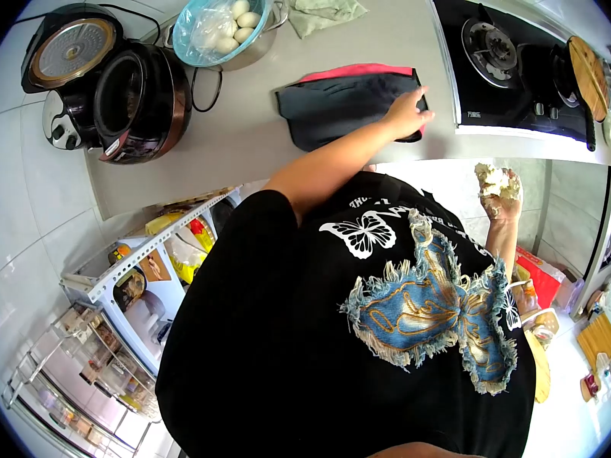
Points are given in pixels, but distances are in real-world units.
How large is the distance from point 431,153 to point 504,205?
0.913 ft

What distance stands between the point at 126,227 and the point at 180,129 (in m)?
0.556

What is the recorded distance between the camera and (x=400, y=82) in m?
0.466

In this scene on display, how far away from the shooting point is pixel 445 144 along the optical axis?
1.718ft

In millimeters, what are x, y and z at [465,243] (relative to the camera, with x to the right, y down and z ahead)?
(170, 16, 207)

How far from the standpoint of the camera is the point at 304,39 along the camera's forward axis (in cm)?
47.3

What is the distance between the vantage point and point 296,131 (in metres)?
0.548

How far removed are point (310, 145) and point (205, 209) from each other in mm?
683

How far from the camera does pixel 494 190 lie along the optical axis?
1.123 ft

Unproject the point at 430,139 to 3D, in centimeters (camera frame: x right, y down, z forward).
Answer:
(32.5, -23.4, 51.8)

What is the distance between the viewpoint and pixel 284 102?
511 millimetres

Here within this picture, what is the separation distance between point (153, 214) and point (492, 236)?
128.1cm

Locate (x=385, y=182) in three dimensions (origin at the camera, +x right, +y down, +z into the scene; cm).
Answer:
(11.9, -6.9, 33.2)

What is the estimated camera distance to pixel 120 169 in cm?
86.1

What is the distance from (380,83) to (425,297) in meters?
0.530

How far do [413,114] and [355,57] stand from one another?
11.73 inches

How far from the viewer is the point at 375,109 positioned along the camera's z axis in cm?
50.4

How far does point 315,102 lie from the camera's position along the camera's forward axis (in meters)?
0.506
